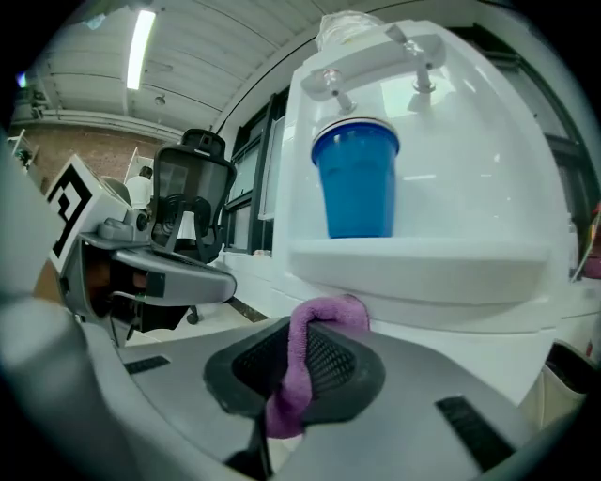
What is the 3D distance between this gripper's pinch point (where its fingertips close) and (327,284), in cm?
3.7

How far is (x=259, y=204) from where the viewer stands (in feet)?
4.397

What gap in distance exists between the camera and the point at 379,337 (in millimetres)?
64

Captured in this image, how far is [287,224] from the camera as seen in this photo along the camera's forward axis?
6.23 inches

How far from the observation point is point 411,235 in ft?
0.343

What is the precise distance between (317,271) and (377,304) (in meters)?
0.052

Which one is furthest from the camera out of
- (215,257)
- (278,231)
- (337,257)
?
(215,257)

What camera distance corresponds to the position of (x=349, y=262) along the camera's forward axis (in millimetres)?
82

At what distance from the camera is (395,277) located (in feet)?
0.230

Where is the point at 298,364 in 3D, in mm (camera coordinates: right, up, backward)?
(-2, -87, -87)

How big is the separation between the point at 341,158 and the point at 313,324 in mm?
111

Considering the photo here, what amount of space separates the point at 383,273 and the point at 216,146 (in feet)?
3.437

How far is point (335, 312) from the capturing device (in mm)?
95

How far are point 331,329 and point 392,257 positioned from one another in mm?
58

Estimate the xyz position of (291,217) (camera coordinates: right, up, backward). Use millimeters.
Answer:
(-11, 32, -159)

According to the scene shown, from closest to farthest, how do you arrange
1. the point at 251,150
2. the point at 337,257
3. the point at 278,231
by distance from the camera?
the point at 337,257, the point at 278,231, the point at 251,150

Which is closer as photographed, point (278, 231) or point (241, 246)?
point (278, 231)

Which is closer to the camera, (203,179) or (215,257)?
(203,179)

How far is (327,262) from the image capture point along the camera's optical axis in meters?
0.096

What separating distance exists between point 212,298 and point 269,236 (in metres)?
1.290

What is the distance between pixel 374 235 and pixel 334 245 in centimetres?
2.6

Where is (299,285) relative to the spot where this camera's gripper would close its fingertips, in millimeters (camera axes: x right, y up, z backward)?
(5, 14, -34)

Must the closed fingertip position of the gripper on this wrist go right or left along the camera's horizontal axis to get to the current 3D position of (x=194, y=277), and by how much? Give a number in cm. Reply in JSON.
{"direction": "left", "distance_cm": 7.4}

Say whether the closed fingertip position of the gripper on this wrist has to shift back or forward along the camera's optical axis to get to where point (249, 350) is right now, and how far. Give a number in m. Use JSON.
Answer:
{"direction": "back", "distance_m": 0.049}

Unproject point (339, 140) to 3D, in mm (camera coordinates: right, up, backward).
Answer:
(25, 68, -77)

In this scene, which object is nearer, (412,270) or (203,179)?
(412,270)

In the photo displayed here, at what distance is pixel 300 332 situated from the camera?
9.0 centimetres
